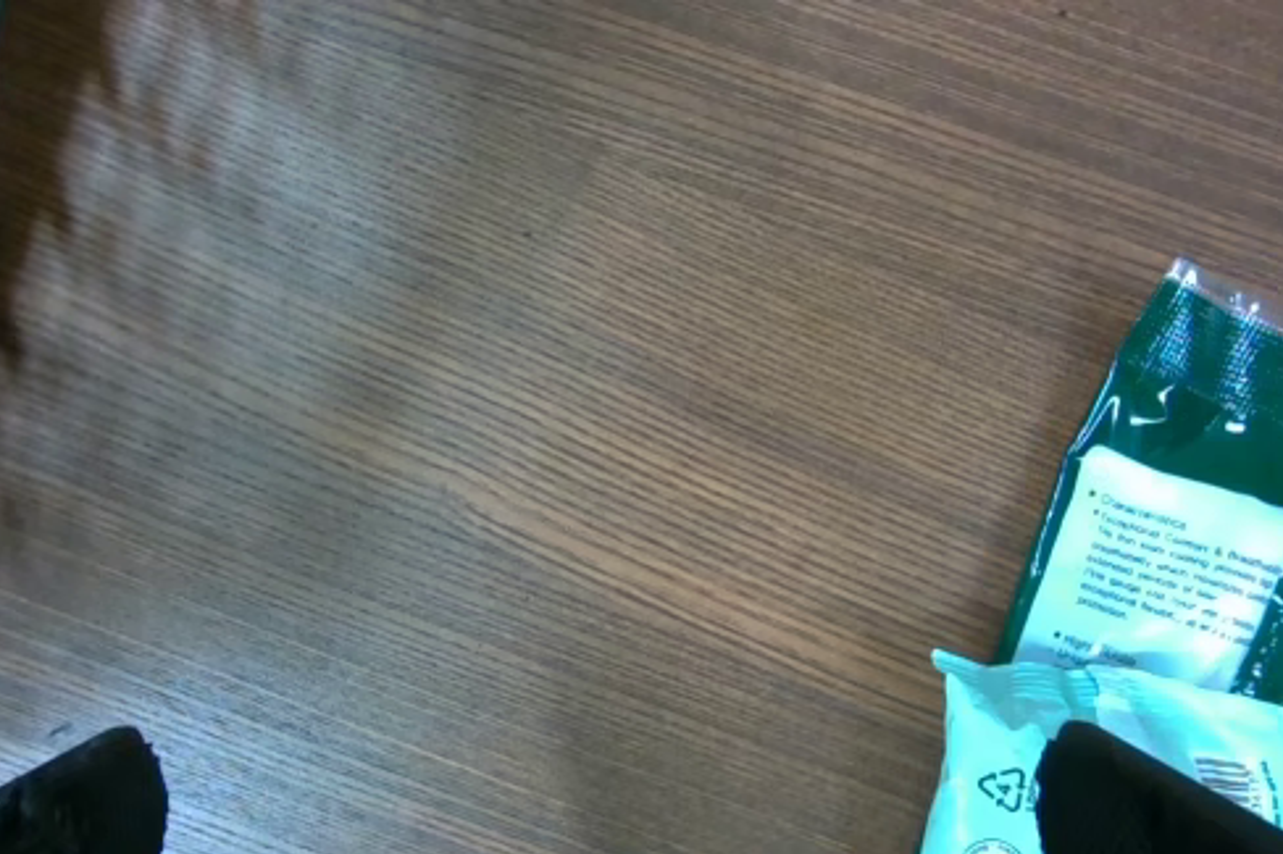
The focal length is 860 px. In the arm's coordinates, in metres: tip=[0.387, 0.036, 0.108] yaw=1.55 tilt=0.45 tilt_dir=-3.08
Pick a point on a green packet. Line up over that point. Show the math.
Green packet: pixel (1239, 534)
Spot straight below the gripper: (620, 608)
Error right in the image ≈ 0.146 m
Error up in the image ≈ 0.021 m
Image right, in the arm's axes = (cos(yaw), sin(yaw)) = (cos(1.55), sin(1.55)) = (0.021, 1.000)
Image up, in the arm's axes = (-sin(yaw), cos(yaw)) = (-1.000, 0.021)
Move = error right × image right + error up × image up = 0.146 × (0.021, 1.000) + 0.021 × (-1.000, 0.021) = (-0.018, 0.146) m
New position = tip + move = (0.387, 0.036) + (-0.018, 0.146) = (0.369, 0.182) m
Distance to move = √((-0.018)² + 0.146²) = 0.147 m
Lined up before the move (within 0.02 m)? 0.147 ≥ 0.02, so no
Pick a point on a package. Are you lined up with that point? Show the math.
Package: pixel (1231, 739)
Spot straight below the gripper: (620, 608)
Error right in the image ≈ 0.135 m
Error up in the image ≈ -0.023 m
Image right, in the arm's axes = (cos(yaw), sin(yaw)) = (cos(1.55), sin(1.55)) = (0.021, 1.000)
Image up, in the arm's axes = (-sin(yaw), cos(yaw)) = (-1.000, 0.021)
Move = error right × image right + error up × image up = 0.135 × (0.021, 1.000) + (-0.023) × (-1.000, 0.021) = (0.026, 0.135) m
New position = tip + move = (0.387, 0.036) + (0.026, 0.135) = (0.413, 0.171) m
Distance to move = √(0.026² + 0.135²) = 0.137 m
Lined up (within 0.02 m)? 0.137 ≥ 0.02, so no
